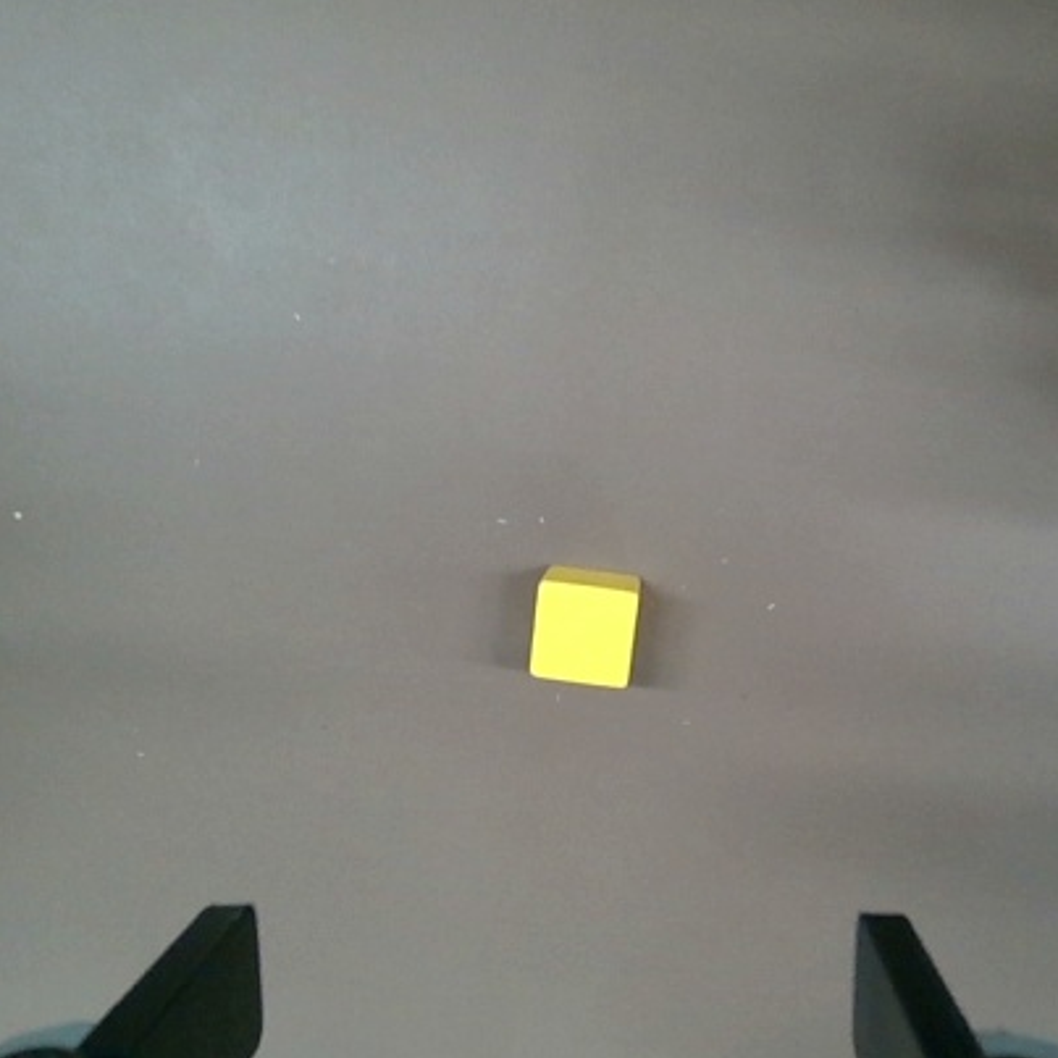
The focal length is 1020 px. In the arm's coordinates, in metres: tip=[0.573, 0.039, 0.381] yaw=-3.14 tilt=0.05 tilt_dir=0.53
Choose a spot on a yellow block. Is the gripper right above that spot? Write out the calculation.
Yellow block: pixel (584, 605)
Spot straight below the gripper: (633, 593)
Gap right in the picture ≈ -0.024 m
Gap up in the picture ≈ -0.006 m
Picture right, in the arm's axes = (cos(yaw), sin(yaw)) = (cos(-3.14), sin(-3.14)) = (-1.000, -0.002)
Picture up, in the arm's axes = (-sin(yaw), cos(yaw)) = (0.002, -1.000)
Move = gap right · picture right + gap up · picture up = -0.024 · (-1.000, -0.002) + (-0.006) · (0.002, -1.000) = (0.024, 0.006) m
Goal = tip + move = (0.573, 0.039) + (0.024, 0.006) = (0.597, 0.045) m
Length of the move = √(0.024² + 0.006²) = 0.025 m
Lined up (within 0.02 m)? 0.025 ≥ 0.02, so no
